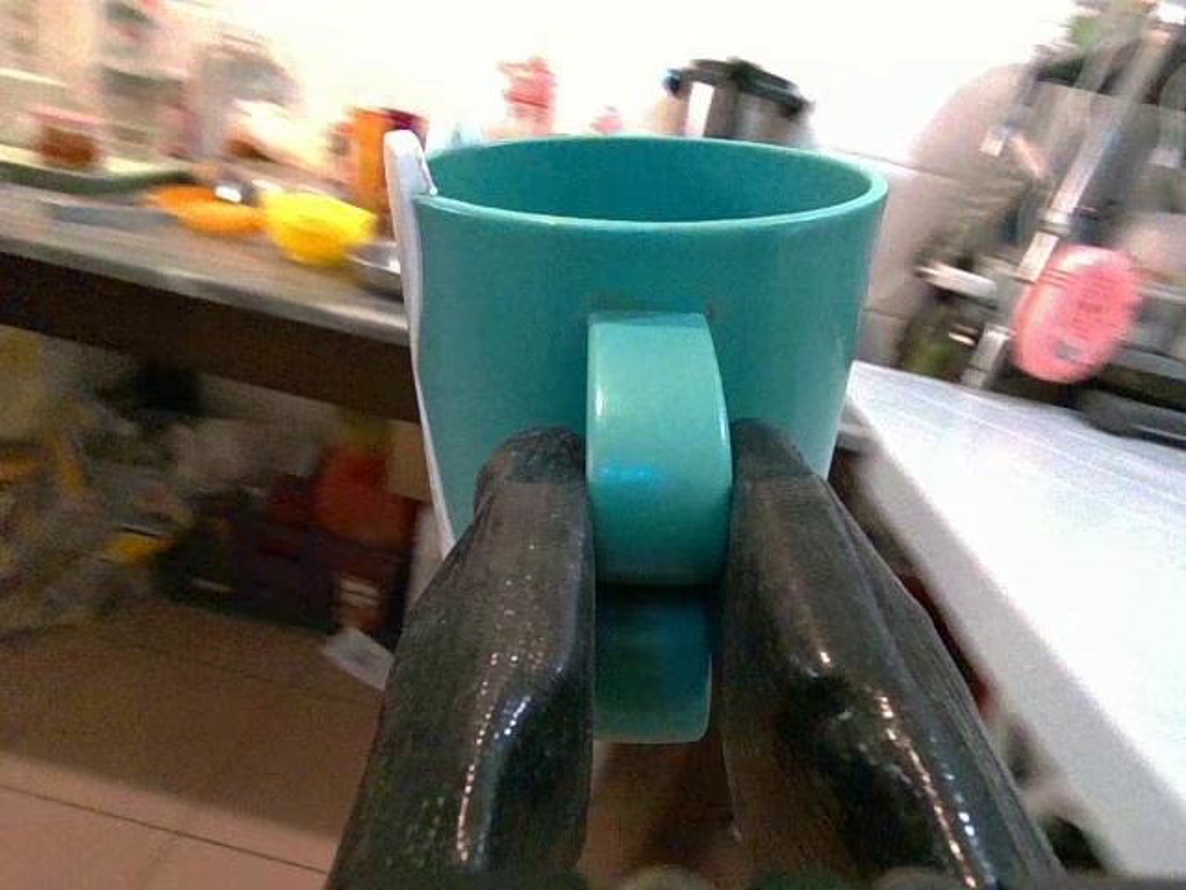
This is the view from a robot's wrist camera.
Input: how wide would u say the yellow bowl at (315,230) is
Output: About 7.2 cm.
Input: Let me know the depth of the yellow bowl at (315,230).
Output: Close to 73.6 cm.
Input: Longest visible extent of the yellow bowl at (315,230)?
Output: Around 10.3 cm, longest side.
